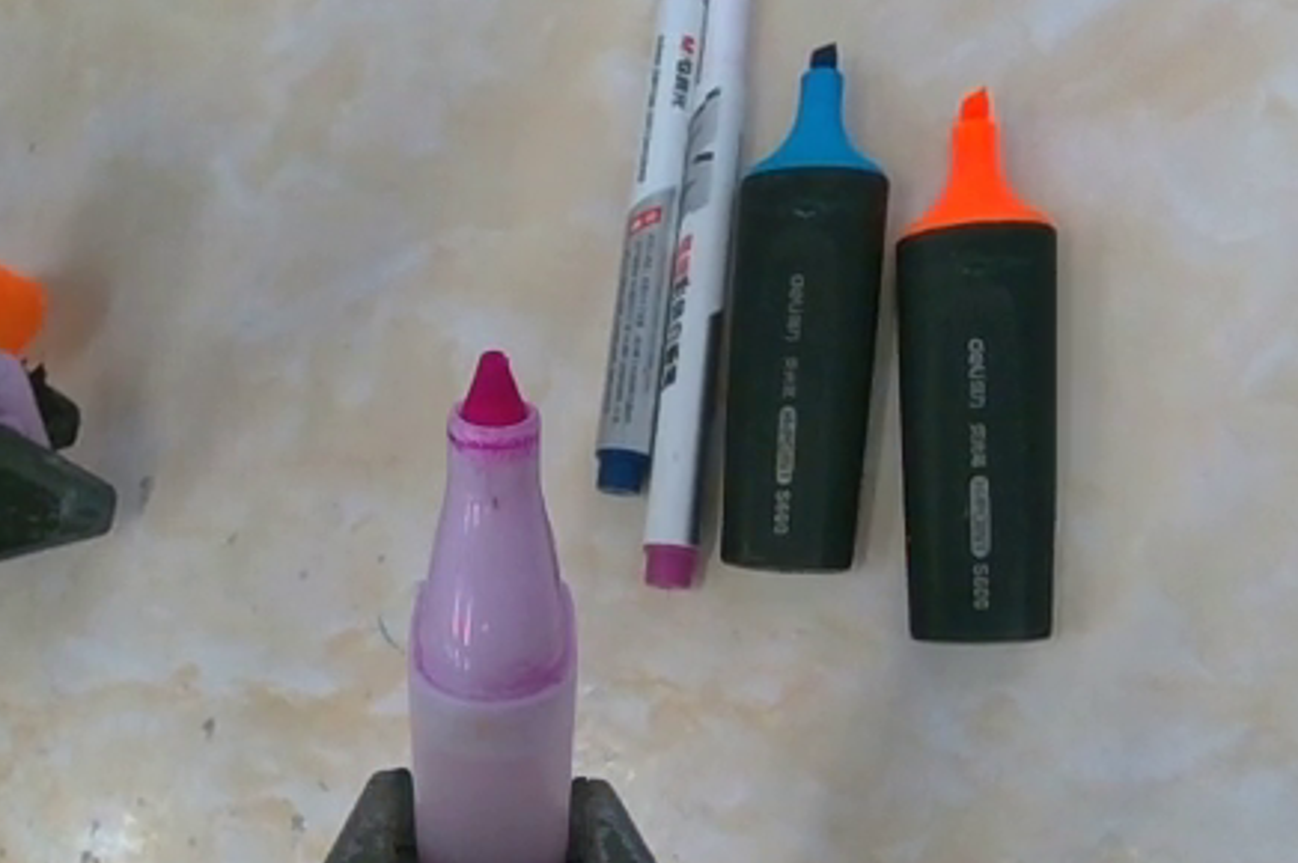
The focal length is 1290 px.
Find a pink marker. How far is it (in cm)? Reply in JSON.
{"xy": [492, 623], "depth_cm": 10.0}
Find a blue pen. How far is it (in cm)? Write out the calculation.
Location: (817, 191)
Edges: (785, 568), (824, 46)
Size in the image = sqrt((824 - 785)^2 + (568 - 46)^2) = 523 px
Real size ≈ 10.0 cm
Distance = focal length * real size / size in the image = 1290 * 10.0 / 523 = 24.7 cm
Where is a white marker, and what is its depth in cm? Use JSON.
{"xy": [704, 251], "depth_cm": 24.7}
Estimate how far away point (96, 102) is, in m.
0.305
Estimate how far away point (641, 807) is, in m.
0.249
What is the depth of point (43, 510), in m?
0.258
